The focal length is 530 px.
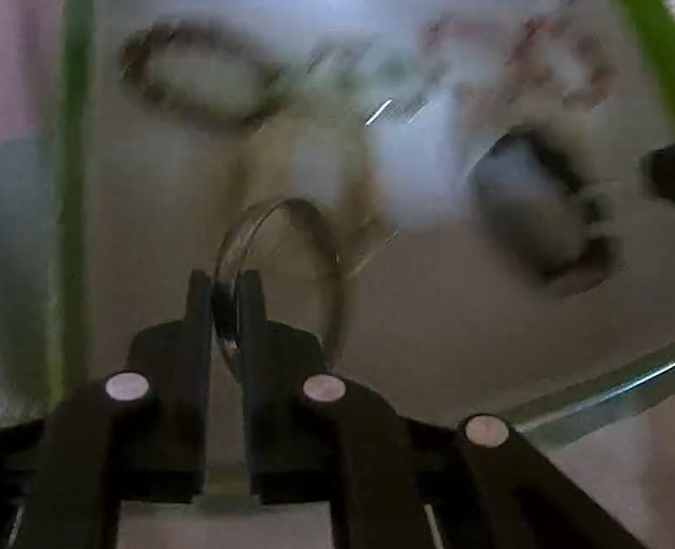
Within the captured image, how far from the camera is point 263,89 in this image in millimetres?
215

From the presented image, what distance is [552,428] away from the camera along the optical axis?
0.22 metres

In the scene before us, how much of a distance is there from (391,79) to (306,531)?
0.641 feet

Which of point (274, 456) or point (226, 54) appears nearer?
point (274, 456)

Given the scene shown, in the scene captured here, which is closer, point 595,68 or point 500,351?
point 500,351

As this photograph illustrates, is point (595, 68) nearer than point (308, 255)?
No

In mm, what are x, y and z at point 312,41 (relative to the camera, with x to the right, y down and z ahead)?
(-9, -106, 225)

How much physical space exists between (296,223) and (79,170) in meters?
0.08

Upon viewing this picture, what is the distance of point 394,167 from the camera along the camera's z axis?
0.22 meters

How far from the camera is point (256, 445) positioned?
0.07 meters

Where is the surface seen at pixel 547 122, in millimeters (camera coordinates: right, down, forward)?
(110, -70, 247)

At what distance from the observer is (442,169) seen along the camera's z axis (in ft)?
0.75

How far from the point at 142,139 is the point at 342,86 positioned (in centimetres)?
9.1

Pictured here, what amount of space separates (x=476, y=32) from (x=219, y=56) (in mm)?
134

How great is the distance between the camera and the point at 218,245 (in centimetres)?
19.8

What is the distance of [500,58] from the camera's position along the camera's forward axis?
0.814 ft

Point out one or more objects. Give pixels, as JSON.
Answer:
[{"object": "thin metal bangle", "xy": [279, 263]}]

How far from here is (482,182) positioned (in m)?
0.23
